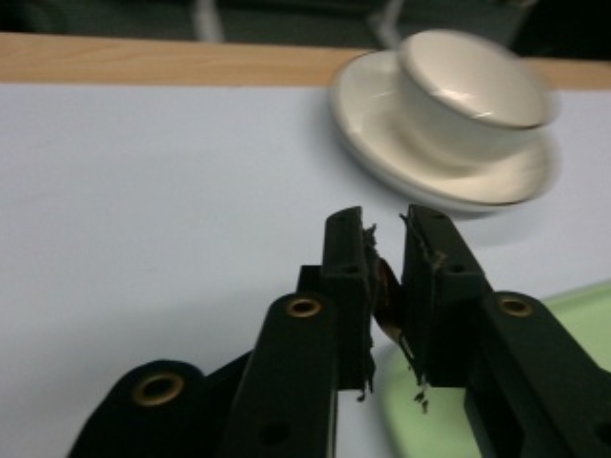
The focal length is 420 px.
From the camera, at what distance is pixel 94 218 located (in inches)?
9.48

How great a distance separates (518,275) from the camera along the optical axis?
26.8cm

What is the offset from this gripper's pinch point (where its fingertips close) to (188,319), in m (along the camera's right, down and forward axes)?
(-0.079, 0.043, 0.103)

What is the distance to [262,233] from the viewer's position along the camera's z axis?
25.4 centimetres

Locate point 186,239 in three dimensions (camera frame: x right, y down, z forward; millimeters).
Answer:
(-67, 6, 242)

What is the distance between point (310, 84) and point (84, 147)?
0.21 m

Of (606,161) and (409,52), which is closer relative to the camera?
(409,52)

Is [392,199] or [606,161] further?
[606,161]

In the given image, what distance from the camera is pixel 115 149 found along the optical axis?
27.5 cm

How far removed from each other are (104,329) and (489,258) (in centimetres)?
23.2

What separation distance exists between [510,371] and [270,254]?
193 mm

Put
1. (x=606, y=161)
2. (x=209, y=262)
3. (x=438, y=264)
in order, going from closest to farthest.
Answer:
1. (x=438, y=264)
2. (x=209, y=262)
3. (x=606, y=161)

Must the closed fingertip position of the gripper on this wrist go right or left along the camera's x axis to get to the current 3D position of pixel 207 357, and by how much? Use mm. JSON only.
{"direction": "left", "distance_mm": 67}

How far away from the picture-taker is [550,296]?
26.1 cm

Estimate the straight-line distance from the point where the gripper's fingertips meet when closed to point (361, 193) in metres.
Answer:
0.18

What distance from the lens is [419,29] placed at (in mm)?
1912

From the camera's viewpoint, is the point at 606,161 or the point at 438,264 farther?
the point at 606,161

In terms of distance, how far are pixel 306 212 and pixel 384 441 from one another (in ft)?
0.46

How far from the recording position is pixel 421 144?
0.29 metres

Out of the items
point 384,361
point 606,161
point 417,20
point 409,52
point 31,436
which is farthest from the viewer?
point 417,20

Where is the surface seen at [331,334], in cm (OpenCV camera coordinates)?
(0.4, 1.7, 6.6)

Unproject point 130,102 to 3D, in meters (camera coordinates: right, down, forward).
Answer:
(-0.122, -0.090, 0.305)

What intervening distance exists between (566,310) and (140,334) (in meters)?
0.25

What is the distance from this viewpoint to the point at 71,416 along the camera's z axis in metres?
0.18

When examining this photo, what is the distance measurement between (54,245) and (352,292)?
203mm

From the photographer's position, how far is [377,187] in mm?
295

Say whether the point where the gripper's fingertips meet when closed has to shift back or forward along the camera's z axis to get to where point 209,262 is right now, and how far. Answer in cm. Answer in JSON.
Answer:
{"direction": "forward", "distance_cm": 12.6}
